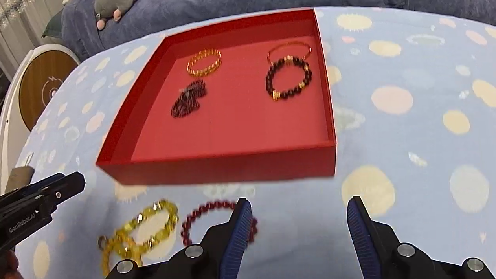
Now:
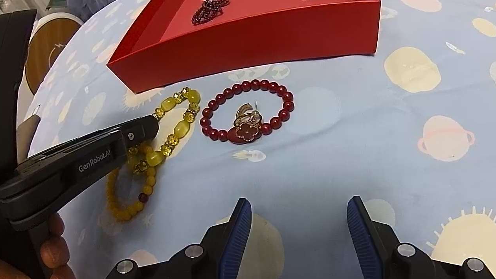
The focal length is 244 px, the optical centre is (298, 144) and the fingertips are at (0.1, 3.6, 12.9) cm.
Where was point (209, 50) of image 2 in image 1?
[184, 171]
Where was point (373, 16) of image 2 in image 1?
[330, 155]
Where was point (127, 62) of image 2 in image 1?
[110, 166]
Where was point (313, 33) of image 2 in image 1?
[275, 167]
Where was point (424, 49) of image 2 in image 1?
[384, 167]
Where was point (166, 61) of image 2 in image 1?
[146, 170]
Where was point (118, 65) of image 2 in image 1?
[103, 166]
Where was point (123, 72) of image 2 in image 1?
[108, 170]
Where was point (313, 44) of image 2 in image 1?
[278, 171]
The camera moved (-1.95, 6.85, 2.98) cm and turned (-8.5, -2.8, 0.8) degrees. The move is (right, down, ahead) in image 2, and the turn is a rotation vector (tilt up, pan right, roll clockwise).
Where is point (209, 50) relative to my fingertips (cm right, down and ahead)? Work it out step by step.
Same point in image 1: (184, 171)
Lens distortion: too large to triangulate
Depth ~ 17.1 cm
Right of the camera ~ -7.0 cm
Down from the camera ~ -7.4 cm
Offset = (right, down, depth) - fingertips = (-7.0, -7.4, 17.1) - (0.1, 3.6, 12.9) = (-7.1, -11.0, 4.2) cm
Would closing now pinch that exact spot? no
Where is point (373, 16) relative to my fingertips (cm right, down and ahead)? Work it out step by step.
Same point in image 1: (330, 155)
Lens distortion: too large to triangulate
Depth ~ 14.6 cm
Right of the camera ~ 5.1 cm
Down from the camera ~ -8.8 cm
Offset = (right, down, depth) - fingertips = (5.1, -8.8, 14.6) - (0.1, 3.6, 12.9) = (5.0, -12.4, 1.7) cm
Would closing now pinch that exact spot? no
